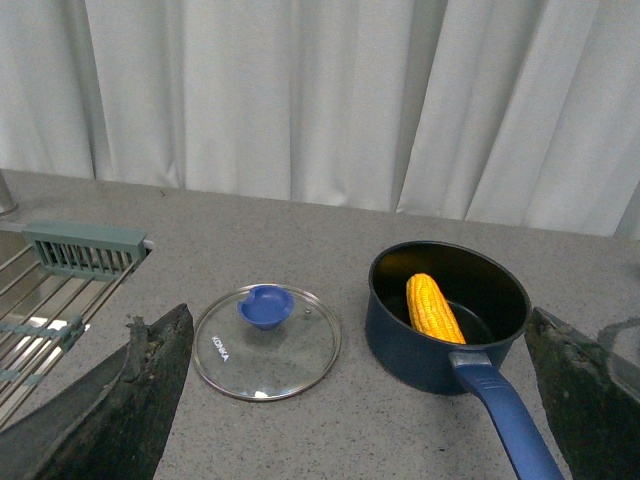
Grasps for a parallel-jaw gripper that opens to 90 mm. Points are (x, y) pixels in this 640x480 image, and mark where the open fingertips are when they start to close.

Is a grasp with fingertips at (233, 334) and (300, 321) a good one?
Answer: Yes

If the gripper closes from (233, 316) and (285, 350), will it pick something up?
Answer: Yes

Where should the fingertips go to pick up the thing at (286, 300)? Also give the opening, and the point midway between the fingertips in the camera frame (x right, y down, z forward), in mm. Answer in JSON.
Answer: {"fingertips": [[229, 326], [302, 323]], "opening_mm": 81, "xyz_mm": [-59, 88, 445]}

